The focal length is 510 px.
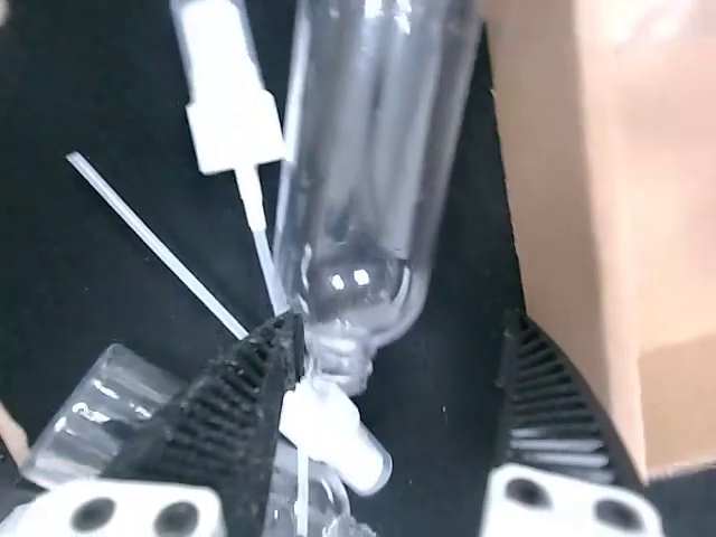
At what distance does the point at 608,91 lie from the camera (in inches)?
3.95

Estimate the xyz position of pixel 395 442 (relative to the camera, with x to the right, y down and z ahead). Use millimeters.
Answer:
(16, 64, 182)

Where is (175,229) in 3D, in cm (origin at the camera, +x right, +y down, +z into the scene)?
(-5.3, -1.0, 15.4)

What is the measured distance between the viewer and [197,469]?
8.6cm

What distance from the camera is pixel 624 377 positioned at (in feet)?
0.360

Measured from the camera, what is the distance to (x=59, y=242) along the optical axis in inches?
6.03

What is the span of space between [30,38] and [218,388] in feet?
0.362

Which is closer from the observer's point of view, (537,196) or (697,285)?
(537,196)

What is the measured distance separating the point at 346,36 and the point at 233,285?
0.264 ft

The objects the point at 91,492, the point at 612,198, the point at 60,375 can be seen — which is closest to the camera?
the point at 91,492

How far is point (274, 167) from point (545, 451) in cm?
10.3

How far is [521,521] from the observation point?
0.073 metres

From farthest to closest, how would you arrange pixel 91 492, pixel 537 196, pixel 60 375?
pixel 60 375, pixel 537 196, pixel 91 492

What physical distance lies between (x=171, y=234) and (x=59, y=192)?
33 mm

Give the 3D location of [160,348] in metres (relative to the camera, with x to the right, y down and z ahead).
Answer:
(-0.061, 0.028, 0.165)

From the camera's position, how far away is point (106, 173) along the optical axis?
14.8 cm

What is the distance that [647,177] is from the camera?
0.158 metres

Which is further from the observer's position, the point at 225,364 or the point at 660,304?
the point at 660,304

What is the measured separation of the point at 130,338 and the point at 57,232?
0.128 ft

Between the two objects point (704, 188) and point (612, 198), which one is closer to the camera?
point (612, 198)

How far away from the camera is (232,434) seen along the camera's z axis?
94 mm

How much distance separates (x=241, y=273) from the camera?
15.9 centimetres

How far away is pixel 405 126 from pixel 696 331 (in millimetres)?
124
